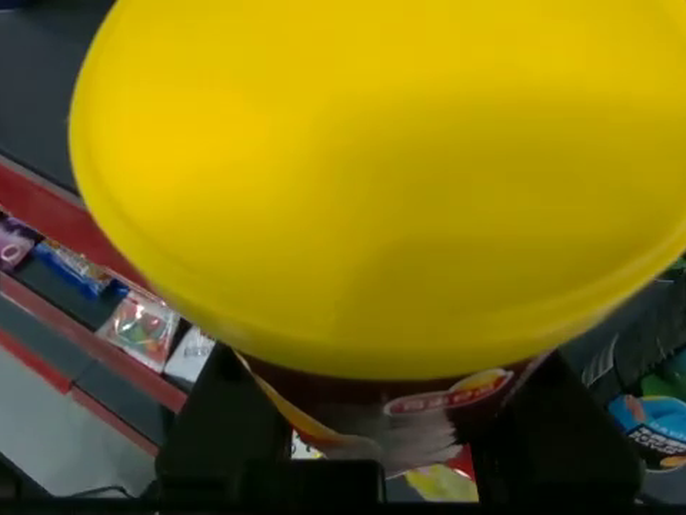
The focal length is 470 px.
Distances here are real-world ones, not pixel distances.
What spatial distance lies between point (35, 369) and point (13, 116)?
957 mm

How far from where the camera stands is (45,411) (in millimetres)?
1090

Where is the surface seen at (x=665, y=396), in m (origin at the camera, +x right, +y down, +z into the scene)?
(0.134, 0.058, 0.198)

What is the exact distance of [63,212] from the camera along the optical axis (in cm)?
33.1

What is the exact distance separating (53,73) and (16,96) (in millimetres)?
43

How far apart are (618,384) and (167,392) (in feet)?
2.040

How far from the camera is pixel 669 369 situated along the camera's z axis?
0.193 meters

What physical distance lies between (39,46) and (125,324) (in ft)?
1.334

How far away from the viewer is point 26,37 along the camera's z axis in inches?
18.25

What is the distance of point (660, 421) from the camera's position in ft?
0.666

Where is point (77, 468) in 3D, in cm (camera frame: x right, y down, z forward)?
(-59.3, 47.1, 102.4)

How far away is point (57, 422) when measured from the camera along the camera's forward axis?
107.6cm

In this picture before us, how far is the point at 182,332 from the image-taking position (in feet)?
2.312

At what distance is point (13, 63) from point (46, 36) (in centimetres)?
5.6

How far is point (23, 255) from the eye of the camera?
0.784 meters

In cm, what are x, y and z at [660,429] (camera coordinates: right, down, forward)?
(13.7, 7.5, 20.5)

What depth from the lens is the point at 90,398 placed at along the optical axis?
105.5 centimetres
